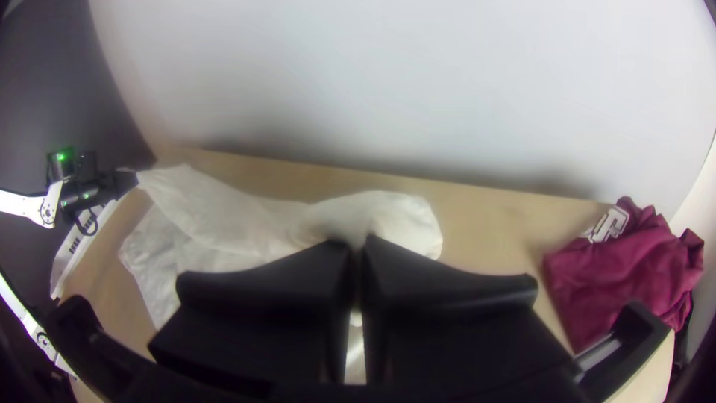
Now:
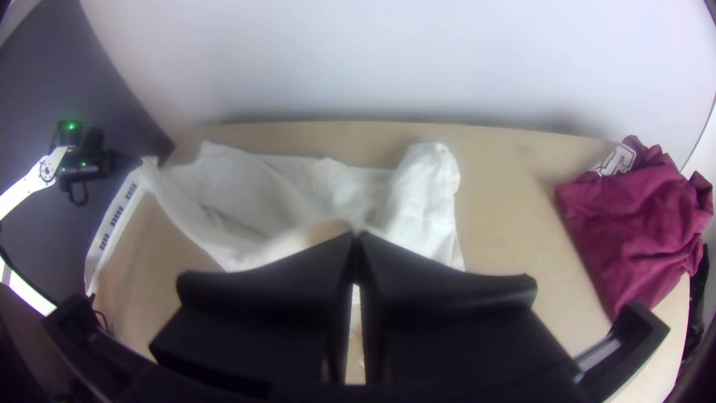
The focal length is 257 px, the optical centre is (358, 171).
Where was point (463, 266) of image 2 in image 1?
hidden
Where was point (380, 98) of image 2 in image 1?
[367, 145]
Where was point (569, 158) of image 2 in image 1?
[560, 223]
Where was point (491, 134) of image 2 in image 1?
[480, 195]
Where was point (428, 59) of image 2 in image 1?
[421, 109]
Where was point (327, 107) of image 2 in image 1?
[312, 147]
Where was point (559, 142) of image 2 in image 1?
[551, 206]
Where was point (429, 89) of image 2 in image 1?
[418, 140]
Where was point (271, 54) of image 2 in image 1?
[260, 84]
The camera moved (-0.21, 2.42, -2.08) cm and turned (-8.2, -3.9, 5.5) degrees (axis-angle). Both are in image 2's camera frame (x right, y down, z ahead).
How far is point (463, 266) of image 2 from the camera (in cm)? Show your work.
Match in image 1: hidden, so can't triangulate
Estimated depth ≈ 23.7 cm
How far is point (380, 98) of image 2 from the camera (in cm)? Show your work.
Match in image 1: (367, 145)
Lens distortion: small
Corrected for the turn = (367, 145) rotated by (8.2, 3.9, -5.5) degrees = (381, 105)
Parallax in y = 105 - 98 = 7 px, too small to triangulate
Estimated depth ≈ 53.4 cm
